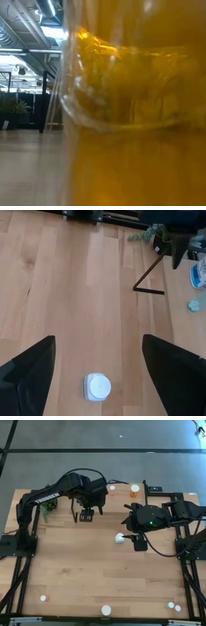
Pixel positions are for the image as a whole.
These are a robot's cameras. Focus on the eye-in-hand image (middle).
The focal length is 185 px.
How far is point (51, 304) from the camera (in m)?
0.46
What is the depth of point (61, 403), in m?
0.38
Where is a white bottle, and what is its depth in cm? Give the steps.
Location: (98, 385)
Edge pixels: (97, 373), (97, 401)
Size in pixels = 401 − 373 = 28 px
True size ≈ 4.7 cm
Distance from the camera = focal length × true size / size in pixels = 185 × 4.7 / 28 = 31.1 cm
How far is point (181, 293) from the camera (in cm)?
35.6
